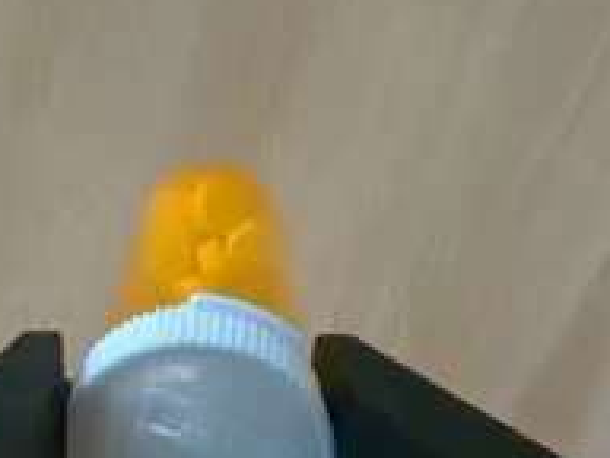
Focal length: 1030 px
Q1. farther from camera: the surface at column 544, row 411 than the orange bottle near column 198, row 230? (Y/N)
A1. Y

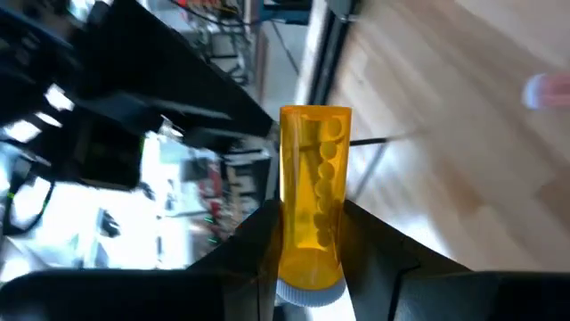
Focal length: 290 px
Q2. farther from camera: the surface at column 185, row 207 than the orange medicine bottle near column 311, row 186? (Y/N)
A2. Y

